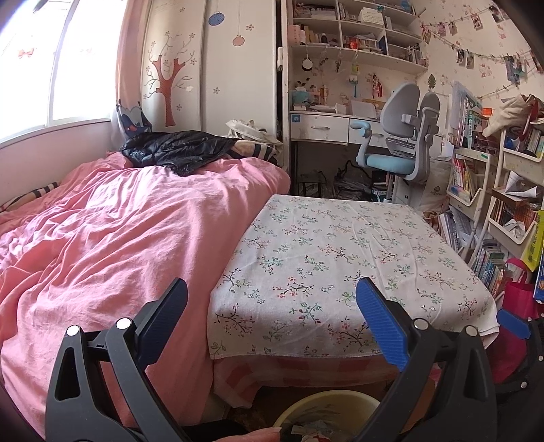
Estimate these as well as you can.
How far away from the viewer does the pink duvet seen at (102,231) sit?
33.7 centimeters
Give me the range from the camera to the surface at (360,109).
156.4 centimeters
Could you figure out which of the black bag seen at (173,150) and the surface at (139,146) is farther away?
The surface at (139,146)
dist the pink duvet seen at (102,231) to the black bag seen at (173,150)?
72.1 centimeters
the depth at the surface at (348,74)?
143.9 centimeters
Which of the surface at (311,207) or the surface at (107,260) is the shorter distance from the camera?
The surface at (107,260)
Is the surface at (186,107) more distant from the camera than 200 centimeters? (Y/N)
N
